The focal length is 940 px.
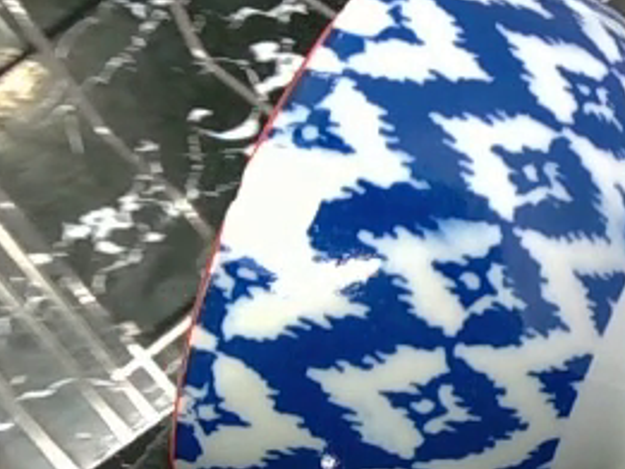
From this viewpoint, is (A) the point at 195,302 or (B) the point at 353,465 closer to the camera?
(B) the point at 353,465

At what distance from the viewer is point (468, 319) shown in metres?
0.11

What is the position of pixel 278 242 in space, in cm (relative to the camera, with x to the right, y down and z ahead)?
(-0.4, 0.1, 10.9)

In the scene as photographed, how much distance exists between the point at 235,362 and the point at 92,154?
22.6 centimetres

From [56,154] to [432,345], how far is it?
0.24 m

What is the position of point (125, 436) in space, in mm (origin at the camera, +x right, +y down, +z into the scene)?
(-62, 69, 324)

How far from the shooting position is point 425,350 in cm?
10.7

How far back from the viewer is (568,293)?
109mm

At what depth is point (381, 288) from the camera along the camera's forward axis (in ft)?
0.35

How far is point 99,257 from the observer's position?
0.32 meters

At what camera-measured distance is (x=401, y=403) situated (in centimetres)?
10.8

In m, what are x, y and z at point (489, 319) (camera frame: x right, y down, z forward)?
(0.020, 0.010, 0.107)

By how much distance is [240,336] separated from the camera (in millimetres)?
110

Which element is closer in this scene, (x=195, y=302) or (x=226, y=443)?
(x=226, y=443)

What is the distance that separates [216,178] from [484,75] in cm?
21.7

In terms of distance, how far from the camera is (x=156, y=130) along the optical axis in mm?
324

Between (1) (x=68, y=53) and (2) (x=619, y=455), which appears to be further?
(1) (x=68, y=53)

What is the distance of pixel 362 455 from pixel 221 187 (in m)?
0.22

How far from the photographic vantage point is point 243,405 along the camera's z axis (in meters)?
0.11

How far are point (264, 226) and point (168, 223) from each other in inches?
8.60

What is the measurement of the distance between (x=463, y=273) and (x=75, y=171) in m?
0.24
